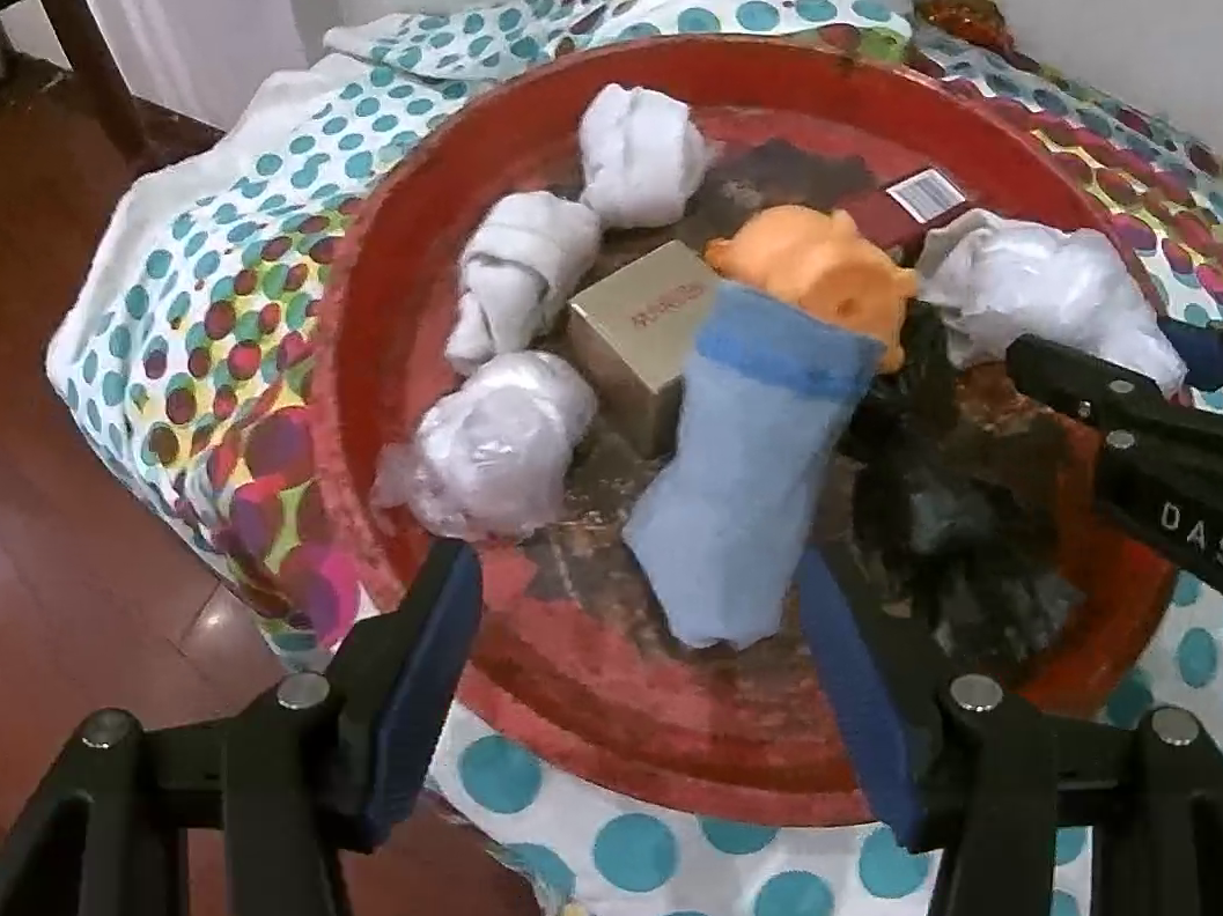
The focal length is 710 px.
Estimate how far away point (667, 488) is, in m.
0.19
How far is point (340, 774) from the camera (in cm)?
6.4
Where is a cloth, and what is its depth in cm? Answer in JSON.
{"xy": [717, 531], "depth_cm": 17.5}
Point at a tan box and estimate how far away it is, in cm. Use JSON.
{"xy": [634, 327], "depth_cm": 21.4}
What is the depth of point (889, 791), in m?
0.07
